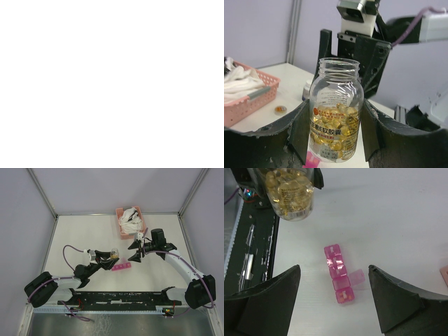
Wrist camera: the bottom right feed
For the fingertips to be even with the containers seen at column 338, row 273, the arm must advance 84 millimetres.
